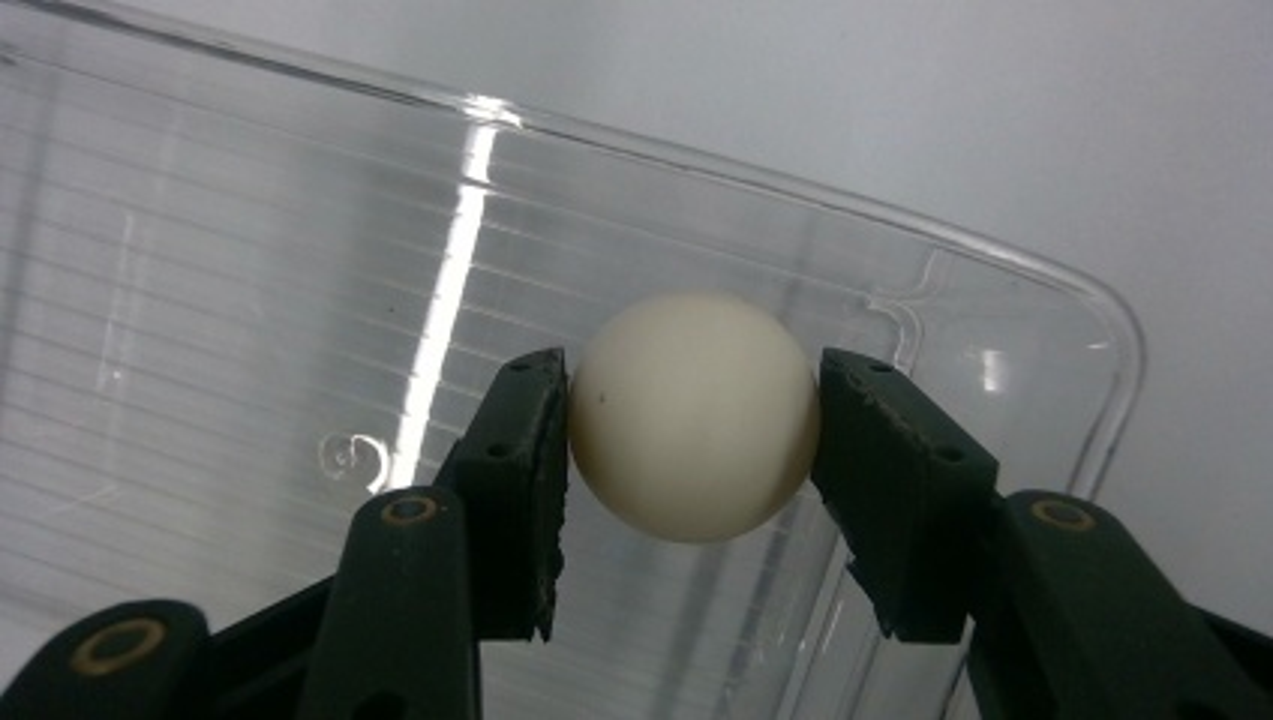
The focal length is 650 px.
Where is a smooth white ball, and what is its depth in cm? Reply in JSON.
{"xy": [695, 415], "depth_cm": 8.8}
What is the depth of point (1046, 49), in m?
0.141
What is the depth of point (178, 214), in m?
0.164
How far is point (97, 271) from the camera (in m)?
0.168
